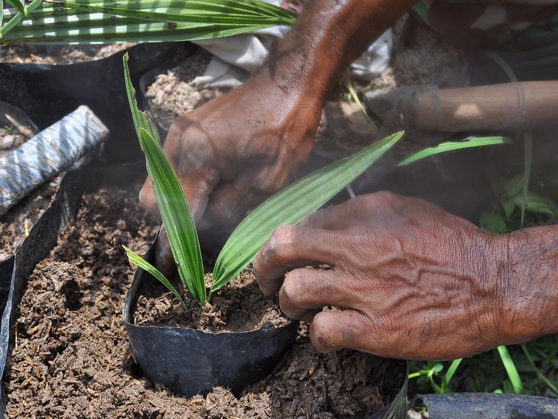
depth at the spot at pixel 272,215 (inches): 15.3
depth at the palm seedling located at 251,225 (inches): 15.3
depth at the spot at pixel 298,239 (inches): 13.8
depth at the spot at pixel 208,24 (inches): 17.3
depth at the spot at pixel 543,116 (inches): 17.2
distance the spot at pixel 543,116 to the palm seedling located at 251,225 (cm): 18.2
